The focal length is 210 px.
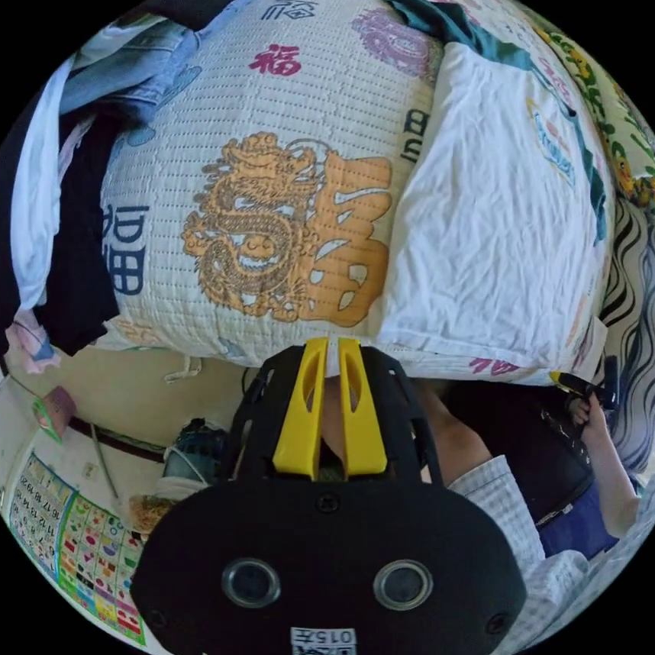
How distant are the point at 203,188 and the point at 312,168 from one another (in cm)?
8.9

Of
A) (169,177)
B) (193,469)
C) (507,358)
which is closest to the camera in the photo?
(169,177)

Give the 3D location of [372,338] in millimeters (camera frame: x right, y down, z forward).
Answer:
(43, 10, 200)

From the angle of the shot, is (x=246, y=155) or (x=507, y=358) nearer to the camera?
(x=246, y=155)

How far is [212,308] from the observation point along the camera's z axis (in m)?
0.17

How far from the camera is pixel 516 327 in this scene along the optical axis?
0.24 metres

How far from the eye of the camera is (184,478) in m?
0.53

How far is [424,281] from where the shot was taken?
18.4 cm

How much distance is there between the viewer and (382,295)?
18.9 cm

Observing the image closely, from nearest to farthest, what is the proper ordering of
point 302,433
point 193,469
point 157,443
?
point 302,433
point 193,469
point 157,443

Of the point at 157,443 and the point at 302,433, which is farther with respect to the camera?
the point at 157,443

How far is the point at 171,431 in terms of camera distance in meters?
0.82

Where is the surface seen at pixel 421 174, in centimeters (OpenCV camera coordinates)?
(8.5, -14.0, 15.5)

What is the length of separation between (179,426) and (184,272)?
3.365 ft

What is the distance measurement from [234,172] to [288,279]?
10.0 cm

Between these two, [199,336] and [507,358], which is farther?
[507,358]

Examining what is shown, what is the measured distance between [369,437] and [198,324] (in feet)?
0.58

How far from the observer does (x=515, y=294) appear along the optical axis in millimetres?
217

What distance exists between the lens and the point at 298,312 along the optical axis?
0.617 ft

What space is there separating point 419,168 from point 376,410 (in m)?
0.20

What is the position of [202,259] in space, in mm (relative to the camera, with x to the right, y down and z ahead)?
(-101, -55, 152)

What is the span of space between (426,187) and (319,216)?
10.5cm

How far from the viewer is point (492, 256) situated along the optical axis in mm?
191
